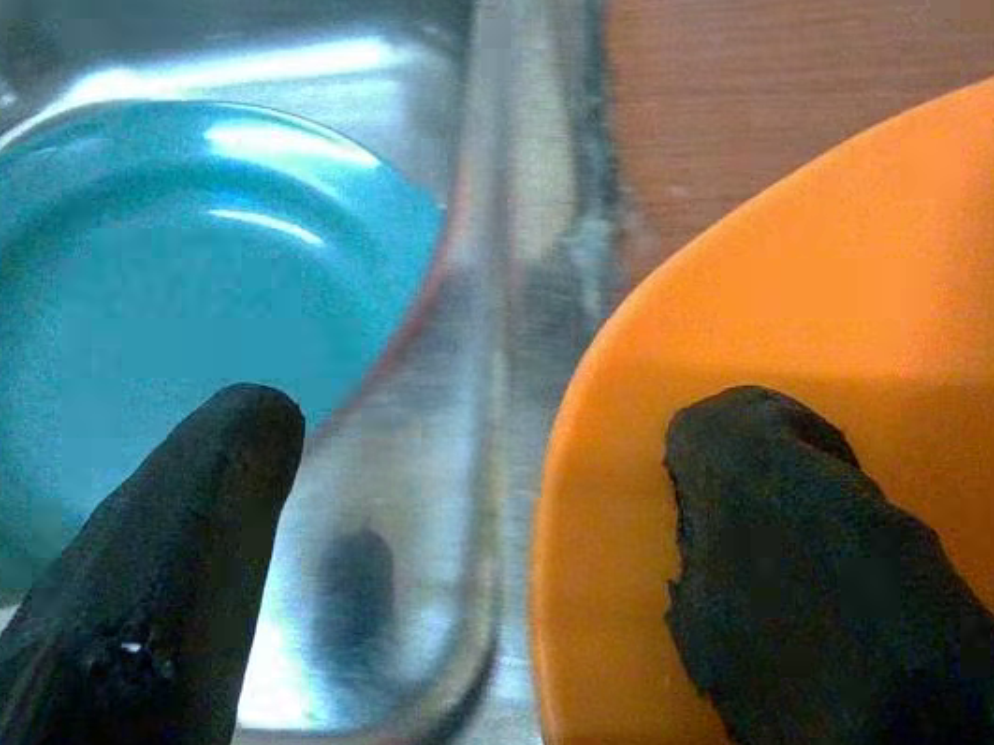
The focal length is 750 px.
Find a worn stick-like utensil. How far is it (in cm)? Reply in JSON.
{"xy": [107, 686], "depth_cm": 5.9}
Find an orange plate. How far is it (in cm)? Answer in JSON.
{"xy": [856, 291], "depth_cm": 11.6}
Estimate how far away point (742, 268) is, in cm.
12.0
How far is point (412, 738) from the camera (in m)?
0.101
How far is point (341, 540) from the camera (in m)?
0.119
